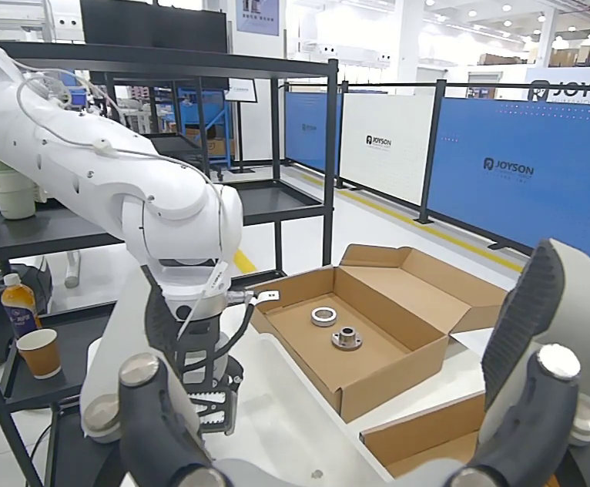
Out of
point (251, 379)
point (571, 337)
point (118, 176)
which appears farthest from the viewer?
point (251, 379)

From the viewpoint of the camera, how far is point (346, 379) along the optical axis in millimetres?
549

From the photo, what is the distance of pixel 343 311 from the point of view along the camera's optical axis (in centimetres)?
73.7

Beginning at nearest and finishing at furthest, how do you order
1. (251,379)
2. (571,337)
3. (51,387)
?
1. (571,337)
2. (251,379)
3. (51,387)

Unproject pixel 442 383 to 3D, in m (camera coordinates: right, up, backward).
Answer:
(0.220, -0.215, -0.546)

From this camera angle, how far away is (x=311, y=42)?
18.594ft

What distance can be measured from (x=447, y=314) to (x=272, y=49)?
66.20 inches

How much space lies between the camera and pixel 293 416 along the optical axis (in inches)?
19.39

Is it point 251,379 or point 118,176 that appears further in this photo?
point 251,379

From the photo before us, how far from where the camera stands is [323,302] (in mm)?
771

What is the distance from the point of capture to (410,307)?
70.1 centimetres

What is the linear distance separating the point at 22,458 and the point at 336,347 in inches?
27.82

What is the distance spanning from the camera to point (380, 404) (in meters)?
0.530

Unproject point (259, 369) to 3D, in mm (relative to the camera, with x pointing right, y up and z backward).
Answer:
(-52, -186, -574)

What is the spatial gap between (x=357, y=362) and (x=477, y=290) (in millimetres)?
299

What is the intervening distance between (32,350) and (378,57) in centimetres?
587.5

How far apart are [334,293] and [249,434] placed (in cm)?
37.2

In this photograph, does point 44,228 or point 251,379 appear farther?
point 44,228

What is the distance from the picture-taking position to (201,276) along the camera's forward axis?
16.40 inches

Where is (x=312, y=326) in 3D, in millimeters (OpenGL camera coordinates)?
(30, -152, -691)

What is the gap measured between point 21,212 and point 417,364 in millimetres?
920

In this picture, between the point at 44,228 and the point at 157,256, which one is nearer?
the point at 157,256

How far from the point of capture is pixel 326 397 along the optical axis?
0.503 metres
